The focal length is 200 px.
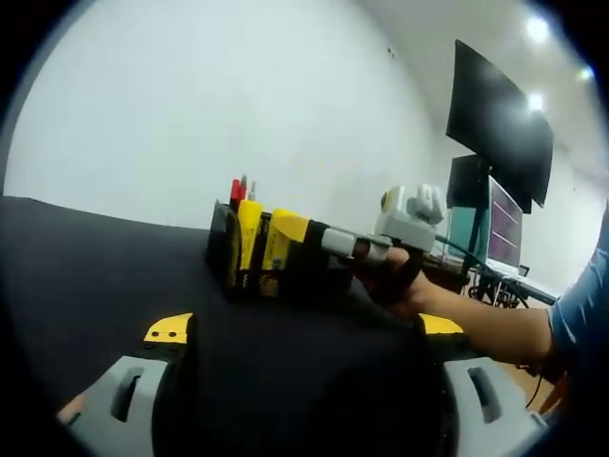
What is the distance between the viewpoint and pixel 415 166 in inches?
61.10

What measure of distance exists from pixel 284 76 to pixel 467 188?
3.527 feet

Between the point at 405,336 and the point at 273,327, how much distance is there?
0.541 feet

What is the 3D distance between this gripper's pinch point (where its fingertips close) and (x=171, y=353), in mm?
86

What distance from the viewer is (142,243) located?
0.894ft

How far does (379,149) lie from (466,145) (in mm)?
736

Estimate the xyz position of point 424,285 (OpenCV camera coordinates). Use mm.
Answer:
(136, 66, 201)

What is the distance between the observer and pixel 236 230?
8.91 inches

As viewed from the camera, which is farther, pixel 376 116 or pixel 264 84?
pixel 376 116

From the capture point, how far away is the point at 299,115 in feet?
2.226

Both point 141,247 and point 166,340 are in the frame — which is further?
point 141,247

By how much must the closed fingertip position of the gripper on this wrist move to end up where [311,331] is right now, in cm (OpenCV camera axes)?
(0.6, 5.7, 6.8)

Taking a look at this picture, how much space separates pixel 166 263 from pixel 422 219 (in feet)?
1.120

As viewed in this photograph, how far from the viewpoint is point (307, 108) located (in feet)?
2.274

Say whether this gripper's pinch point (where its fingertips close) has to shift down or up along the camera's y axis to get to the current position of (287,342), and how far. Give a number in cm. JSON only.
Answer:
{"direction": "down", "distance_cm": 5.4}

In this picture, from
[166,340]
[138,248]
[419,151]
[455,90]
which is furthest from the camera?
[419,151]

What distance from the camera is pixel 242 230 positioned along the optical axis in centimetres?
23.9

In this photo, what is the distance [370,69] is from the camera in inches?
35.29

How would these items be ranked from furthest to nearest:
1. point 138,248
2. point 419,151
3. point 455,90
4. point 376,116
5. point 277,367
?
point 419,151, point 376,116, point 455,90, point 138,248, point 277,367

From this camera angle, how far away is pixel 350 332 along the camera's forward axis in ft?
0.670

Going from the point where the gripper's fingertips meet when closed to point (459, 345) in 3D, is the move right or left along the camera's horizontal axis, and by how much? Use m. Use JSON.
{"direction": "right", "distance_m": 0.076}

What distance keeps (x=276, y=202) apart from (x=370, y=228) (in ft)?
2.292

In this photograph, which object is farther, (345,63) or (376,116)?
(376,116)

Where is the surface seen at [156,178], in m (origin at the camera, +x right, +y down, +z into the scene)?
(-0.409, -0.135, 0.416)

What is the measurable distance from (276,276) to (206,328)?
123 mm

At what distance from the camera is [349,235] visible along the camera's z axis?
19.6 centimetres

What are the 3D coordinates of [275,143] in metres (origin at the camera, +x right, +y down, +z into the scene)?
(-0.115, -0.295, 0.647)
